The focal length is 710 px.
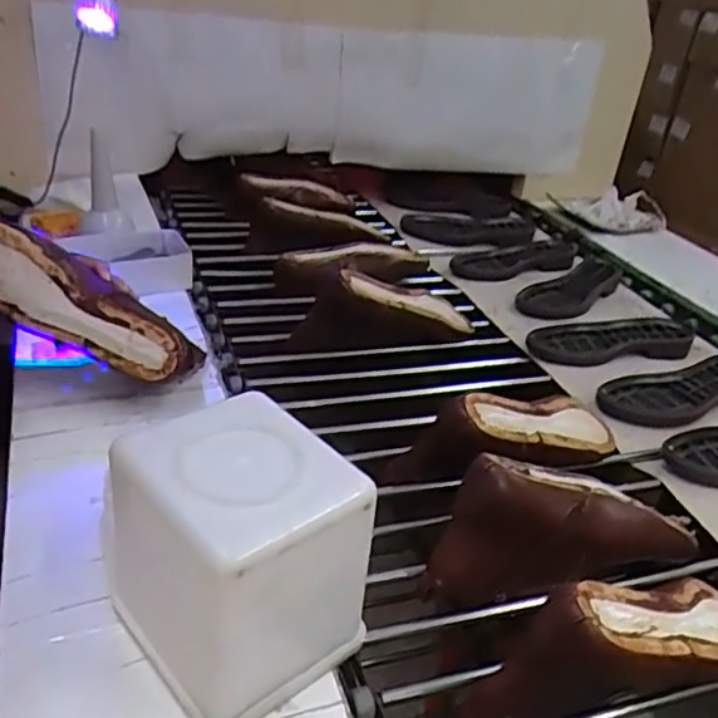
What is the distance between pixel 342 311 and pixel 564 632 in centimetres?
59.4

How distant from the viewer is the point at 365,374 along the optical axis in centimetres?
100.3

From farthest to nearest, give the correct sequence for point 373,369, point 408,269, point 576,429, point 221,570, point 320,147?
point 320,147 → point 408,269 → point 373,369 → point 576,429 → point 221,570

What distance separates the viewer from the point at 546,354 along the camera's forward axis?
1.072 m

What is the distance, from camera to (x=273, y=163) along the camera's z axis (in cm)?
156.8

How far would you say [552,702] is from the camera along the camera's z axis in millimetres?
546

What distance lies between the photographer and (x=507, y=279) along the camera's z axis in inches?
54.68

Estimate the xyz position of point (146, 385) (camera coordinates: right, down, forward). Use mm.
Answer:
(-246, 31, 819)

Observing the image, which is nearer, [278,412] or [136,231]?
[278,412]

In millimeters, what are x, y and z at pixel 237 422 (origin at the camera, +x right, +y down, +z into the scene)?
(-88, 46, 517)

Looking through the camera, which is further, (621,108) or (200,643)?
(621,108)

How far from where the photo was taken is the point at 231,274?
4.106ft

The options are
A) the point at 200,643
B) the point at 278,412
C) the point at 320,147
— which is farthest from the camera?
the point at 320,147

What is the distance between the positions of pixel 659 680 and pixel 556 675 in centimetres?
9.0

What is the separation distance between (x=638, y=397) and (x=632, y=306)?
395 mm

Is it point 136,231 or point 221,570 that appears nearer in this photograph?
point 221,570

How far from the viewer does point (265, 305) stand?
1146 mm

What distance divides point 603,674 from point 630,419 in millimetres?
513

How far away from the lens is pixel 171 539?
1.507 feet

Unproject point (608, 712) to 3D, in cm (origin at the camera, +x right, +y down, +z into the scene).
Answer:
(20.0, 28.3, 56.9)

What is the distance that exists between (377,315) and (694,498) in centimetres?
46.8

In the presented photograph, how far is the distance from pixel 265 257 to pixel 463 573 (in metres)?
0.796

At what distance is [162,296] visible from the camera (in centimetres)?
107.6
